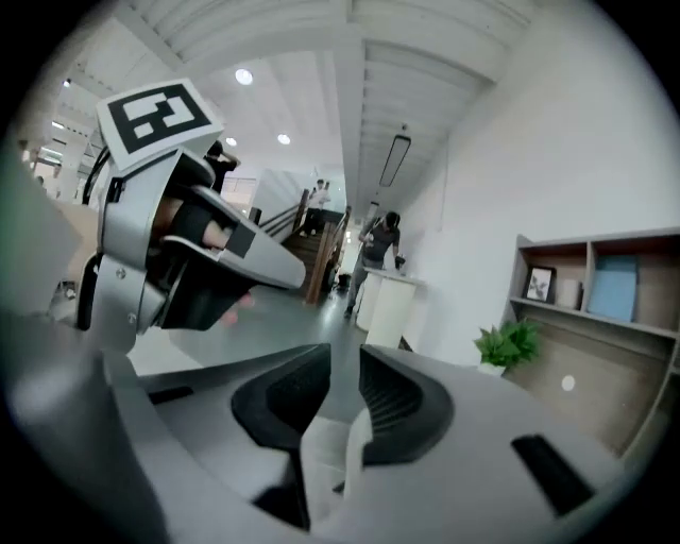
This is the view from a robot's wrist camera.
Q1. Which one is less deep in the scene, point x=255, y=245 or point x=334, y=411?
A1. point x=255, y=245

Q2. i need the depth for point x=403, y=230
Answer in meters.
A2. 2.81

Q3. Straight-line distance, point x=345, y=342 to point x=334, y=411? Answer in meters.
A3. 0.81

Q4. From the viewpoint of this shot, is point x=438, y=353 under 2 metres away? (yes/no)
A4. yes

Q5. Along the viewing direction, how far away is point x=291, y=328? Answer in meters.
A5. 1.42

